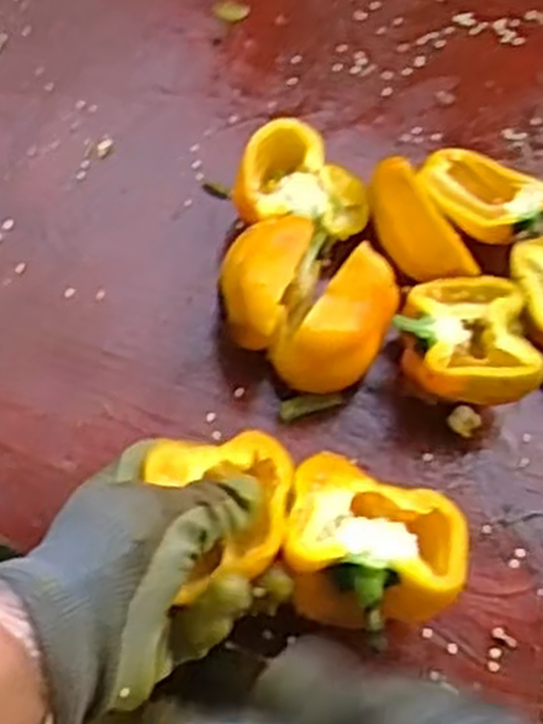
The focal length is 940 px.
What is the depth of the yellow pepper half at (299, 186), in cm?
51.2
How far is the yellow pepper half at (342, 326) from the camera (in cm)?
46.9
